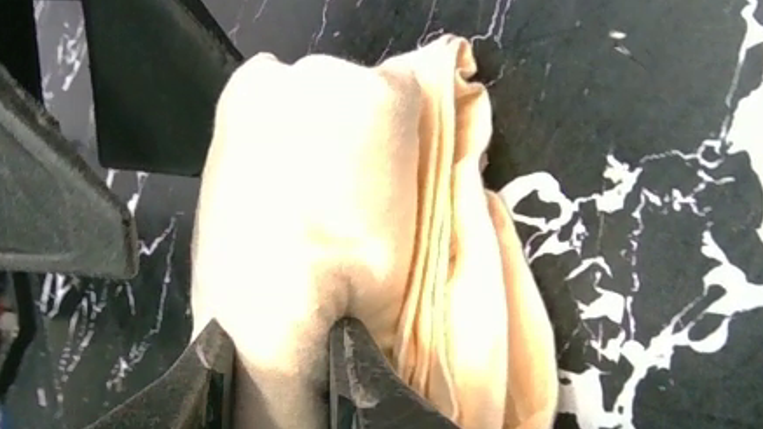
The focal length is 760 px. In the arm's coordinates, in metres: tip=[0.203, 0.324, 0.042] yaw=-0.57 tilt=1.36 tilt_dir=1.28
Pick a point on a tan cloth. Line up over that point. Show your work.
Tan cloth: at (353, 224)
Where the gripper would land: (402, 353)
Offset right in the picture ≈ 0.024 m (measured parallel to the ground, though from here the point appears left of the landing spot)
Offset up in the picture ≈ 0.015 m
Picture right, in the arm's axes = (cos(yaw), sin(yaw)) = (cos(-0.57), sin(-0.57)) = (0.842, -0.540)
Picture up, in the arm's axes = (-sin(yaw), cos(yaw)) = (0.540, 0.842)
Move = offset right · picture right + offset up · picture up = 0.024 · (0.842, -0.540) + 0.015 · (0.540, 0.842) = (0.028, 0.000) m
Goal = tip + move = (0.203, 0.324) + (0.028, 0.000) = (0.231, 0.324) m
Distance to move = √(0.028² + 0.000²) = 0.028 m
Lined up to begin with (within 0.02 m)? 0.028 ≥ 0.02, so no
